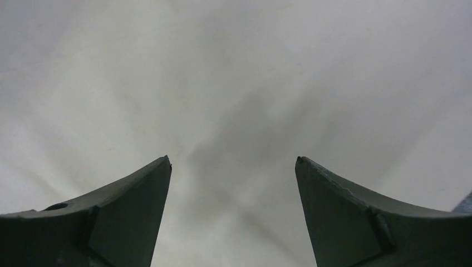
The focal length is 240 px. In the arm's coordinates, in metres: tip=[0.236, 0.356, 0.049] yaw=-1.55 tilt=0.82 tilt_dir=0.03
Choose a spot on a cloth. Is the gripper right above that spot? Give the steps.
Cloth: pixel (233, 85)
Where the gripper would land: (233, 152)
Gap right in the image ≈ 0.000 m
Gap up in the image ≈ 0.051 m
Image right, in the arm's axes = (cos(yaw), sin(yaw)) = (cos(-1.55), sin(-1.55)) = (0.021, -1.000)
Image up, in the arm's axes = (-sin(yaw), cos(yaw)) = (1.000, 0.021)
Move = gap right × image right + gap up × image up = 0.000 × (0.021, -1.000) + 0.051 × (1.000, 0.021) = (0.051, 0.001) m
Goal = tip + move = (0.236, 0.356) + (0.051, 0.001) = (0.287, 0.357) m
Distance to move = √(0.051² + 0.001²) = 0.051 m
Lined up (within 0.02 m)? 0.051 ≥ 0.02, so no
